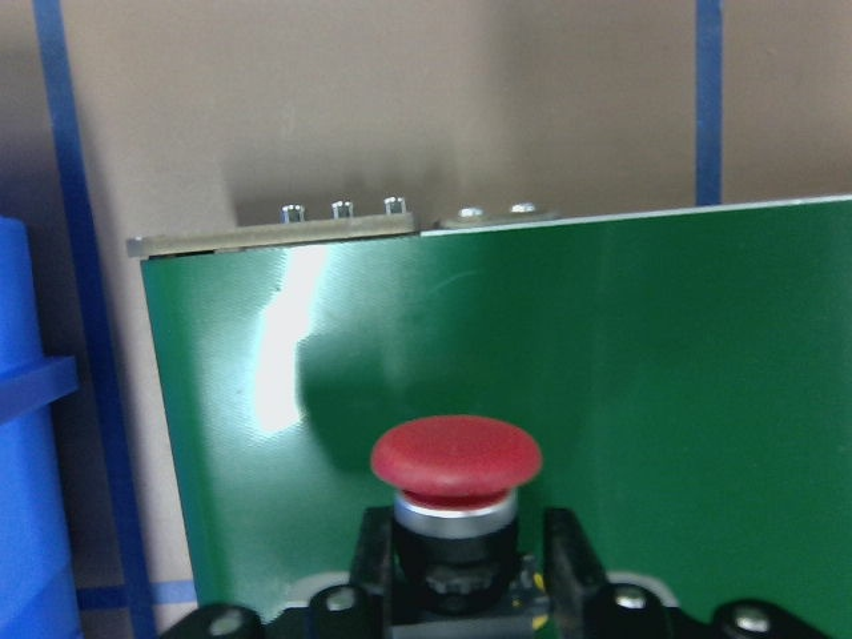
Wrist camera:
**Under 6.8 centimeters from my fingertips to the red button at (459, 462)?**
Yes

